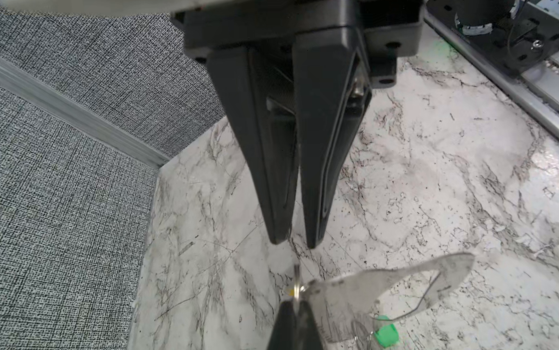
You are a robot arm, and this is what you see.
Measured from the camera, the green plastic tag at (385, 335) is 10.8in away.
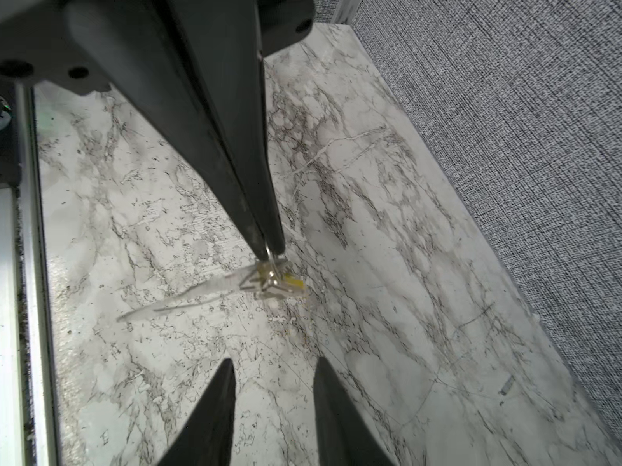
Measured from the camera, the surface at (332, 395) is 3.0in away.
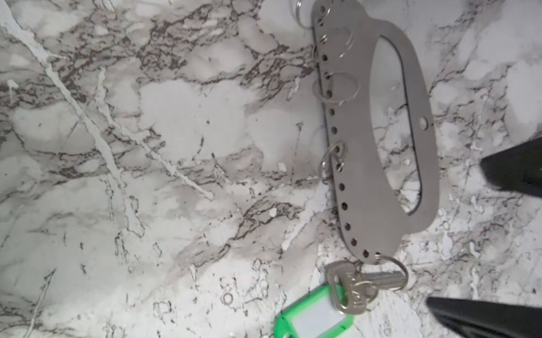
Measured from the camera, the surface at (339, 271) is 8.9in away.
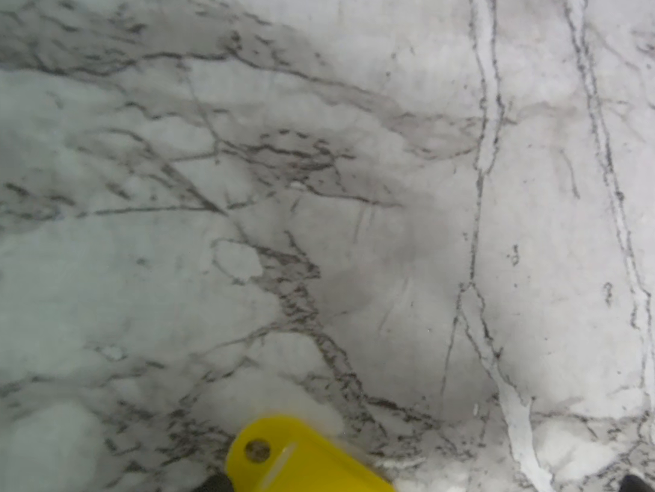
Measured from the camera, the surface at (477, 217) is 4.3in away.
